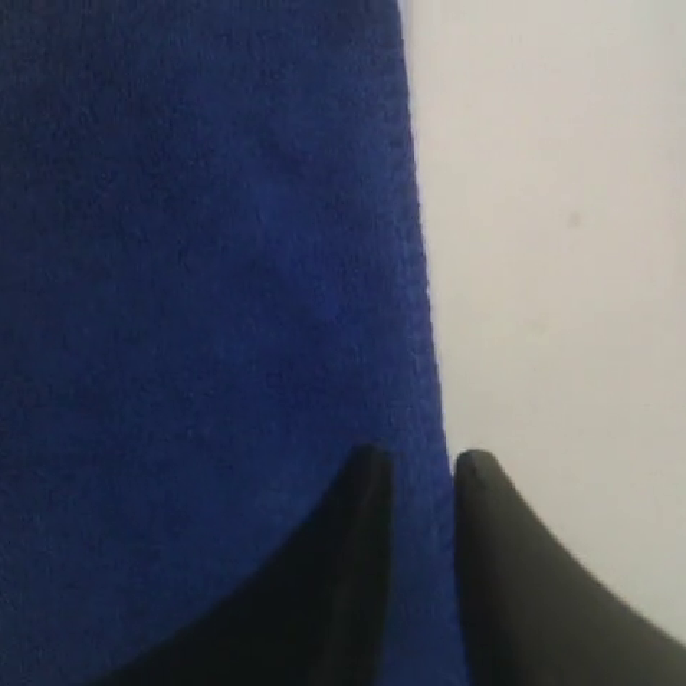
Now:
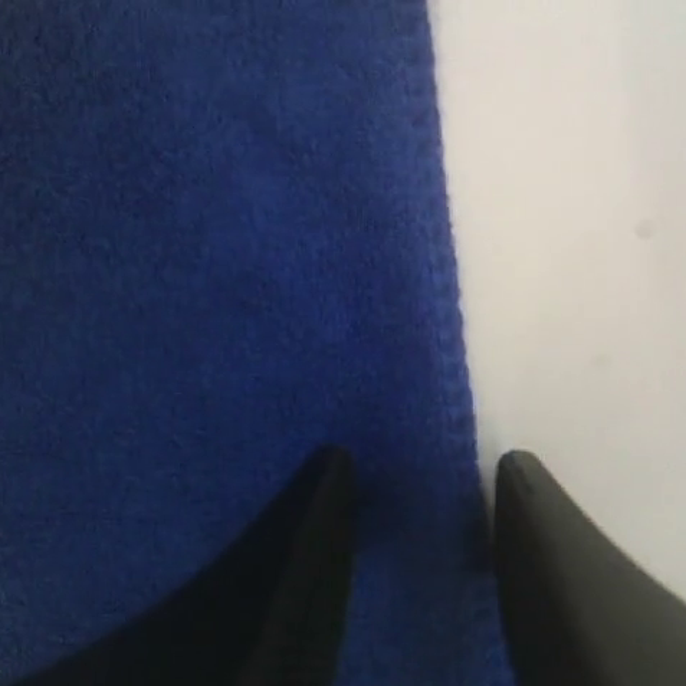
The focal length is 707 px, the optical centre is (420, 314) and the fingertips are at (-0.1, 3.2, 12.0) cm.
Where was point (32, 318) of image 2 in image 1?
[74, 290]
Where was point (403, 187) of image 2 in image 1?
[382, 195]
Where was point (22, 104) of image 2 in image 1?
[72, 116]
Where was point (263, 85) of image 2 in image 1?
[270, 110]
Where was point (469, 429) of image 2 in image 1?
[436, 401]
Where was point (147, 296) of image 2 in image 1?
[171, 278]
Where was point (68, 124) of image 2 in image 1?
[110, 134]
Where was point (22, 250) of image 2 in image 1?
[68, 235]
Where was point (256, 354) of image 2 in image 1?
[260, 329]
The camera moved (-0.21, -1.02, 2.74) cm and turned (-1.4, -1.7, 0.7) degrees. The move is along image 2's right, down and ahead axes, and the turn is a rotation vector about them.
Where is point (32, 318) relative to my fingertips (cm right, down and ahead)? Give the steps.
In image 1: (74, 290)
Lens distortion: small
Without the rotation = (74, 290) rotated by (1.4, 1.7, -0.7) degrees = (99, 277)
Shift in x = 99 - 32 = 67 px
Pixels from centre = 99 - 420 = -321 px
Depth = (focal length · move right - pixels from centre · move ahead) / shift = (707 · (-0.21) - (-321) · 2.74) / 67 = (-148.47 - (-879.54)) / 67 = 731.07 / 67 = 10.9 cm
Right of the camera = (x - centre x) · depth / focal length = (32 - 420) · 10.9 / 707 = -6.0 cm
Down from the camera = (y - centre y) · depth / focal length = (318 - 314) · 10.9 / 707 = 0.1 cm
Offset = (right, down, depth) - fingertips = (-6.0, 0.1, 10.9) - (-0.1, 3.2, 12.0) = (-5.9, -3.1, -1.1) cm
Between the fingers? no
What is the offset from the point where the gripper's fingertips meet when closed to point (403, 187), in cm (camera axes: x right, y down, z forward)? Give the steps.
In image 1: (382, 195)
Lens distortion: small
Without the rotation = (382, 195) rotated by (1.4, 1.7, -0.7) degrees = (401, 178)
Shift in y = 178 - 187 = -9 px, too small to triangulate
Depth ≈ 10.9 cm
Right of the camera = (x - centre x) · depth / focal length = (403 - 420) · 10.9 / 707 = -0.3 cm
Down from the camera = (y - centre y) · depth / focal length = (187 - 314) · 10.9 / 707 = -2.0 cm
Offset = (right, down, depth) - fingertips = (-0.3, -2.0, 10.9) - (-0.1, 3.2, 12.0) = (-0.2, -5.2, -1.1) cm
Between the fingers? no
